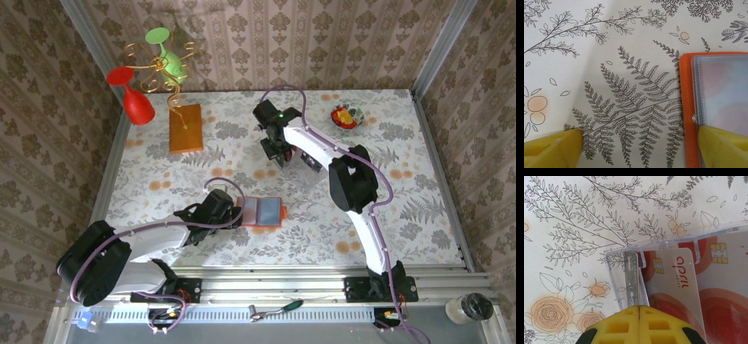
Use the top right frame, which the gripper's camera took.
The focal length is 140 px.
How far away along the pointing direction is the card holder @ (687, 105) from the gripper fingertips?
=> It's 0.017m.
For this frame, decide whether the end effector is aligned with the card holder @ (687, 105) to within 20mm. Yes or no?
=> no
